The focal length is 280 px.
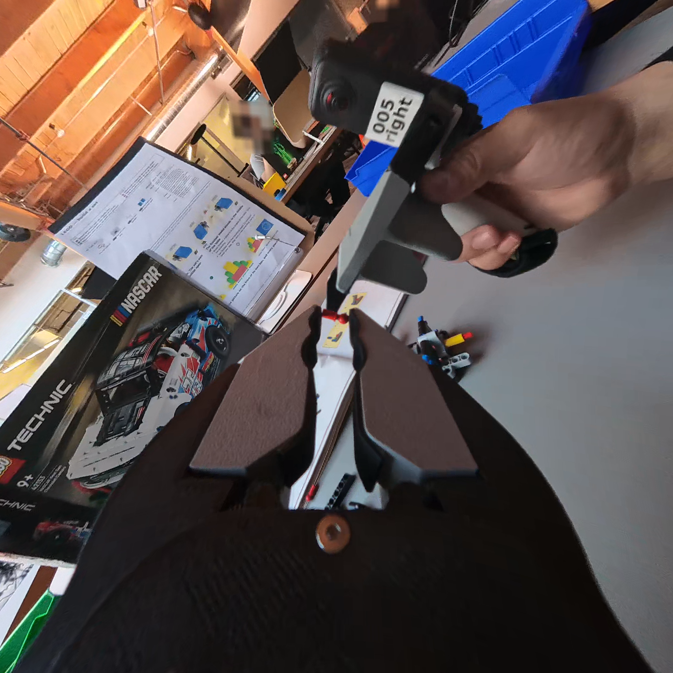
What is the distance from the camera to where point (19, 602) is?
0.543m

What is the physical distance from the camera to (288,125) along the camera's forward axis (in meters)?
1.756

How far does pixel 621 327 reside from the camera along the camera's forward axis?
0.182 meters

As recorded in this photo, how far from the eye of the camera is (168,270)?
39.7cm

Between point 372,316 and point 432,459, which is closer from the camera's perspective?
point 432,459

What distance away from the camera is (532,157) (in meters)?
0.159

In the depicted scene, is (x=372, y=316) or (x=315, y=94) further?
(x=372, y=316)

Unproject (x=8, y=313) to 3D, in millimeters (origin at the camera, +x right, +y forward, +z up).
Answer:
(-5622, 4841, 388)

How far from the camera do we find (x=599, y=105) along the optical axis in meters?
0.151

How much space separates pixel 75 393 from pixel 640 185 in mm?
665

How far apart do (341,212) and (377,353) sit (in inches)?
29.63

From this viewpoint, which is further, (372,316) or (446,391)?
(372,316)

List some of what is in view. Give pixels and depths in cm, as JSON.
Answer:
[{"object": "table", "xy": [546, 400], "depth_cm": 18.9}, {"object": "printed sheet", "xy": [175, 218], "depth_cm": 57.5}]

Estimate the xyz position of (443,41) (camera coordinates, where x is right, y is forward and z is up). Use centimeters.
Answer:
(28.2, 74.4, 77.8)

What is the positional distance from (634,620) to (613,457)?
68 millimetres

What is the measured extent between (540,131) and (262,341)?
424 mm

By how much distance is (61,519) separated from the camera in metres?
0.422

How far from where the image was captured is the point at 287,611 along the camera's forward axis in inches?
1.63
